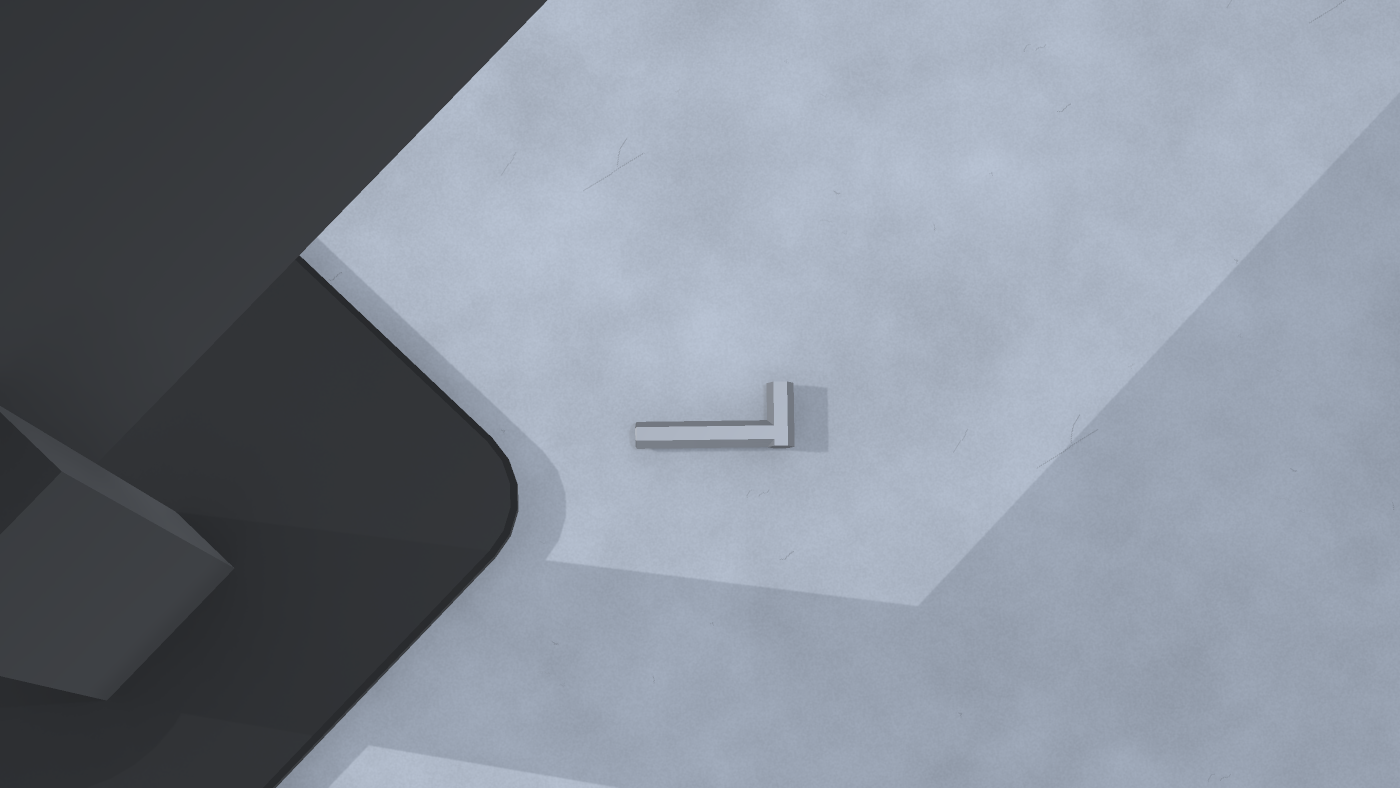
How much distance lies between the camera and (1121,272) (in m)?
1.044

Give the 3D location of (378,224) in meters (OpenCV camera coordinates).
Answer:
(-0.100, -0.053, 1.048)

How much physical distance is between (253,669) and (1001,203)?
27.0 centimetres

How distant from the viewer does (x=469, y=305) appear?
1044mm

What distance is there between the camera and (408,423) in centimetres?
102.9

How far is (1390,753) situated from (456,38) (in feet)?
1.220

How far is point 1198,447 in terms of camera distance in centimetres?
103.7

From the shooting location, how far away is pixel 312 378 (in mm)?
1031

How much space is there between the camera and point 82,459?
861 mm

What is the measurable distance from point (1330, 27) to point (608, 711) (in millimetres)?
309

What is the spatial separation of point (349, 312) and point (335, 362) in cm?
1.6

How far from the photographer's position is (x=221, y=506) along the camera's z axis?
102.6 centimetres

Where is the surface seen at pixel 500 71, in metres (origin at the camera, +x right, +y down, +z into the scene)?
(-0.062, -0.101, 1.054)

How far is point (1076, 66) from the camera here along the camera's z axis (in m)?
1.053

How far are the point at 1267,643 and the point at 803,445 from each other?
0.504ft

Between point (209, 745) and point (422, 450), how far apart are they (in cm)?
10.9

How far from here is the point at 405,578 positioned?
3.356ft

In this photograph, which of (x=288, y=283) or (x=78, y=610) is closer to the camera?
(x=78, y=610)

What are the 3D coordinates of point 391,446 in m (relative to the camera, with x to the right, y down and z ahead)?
(-0.094, 0.016, 1.028)
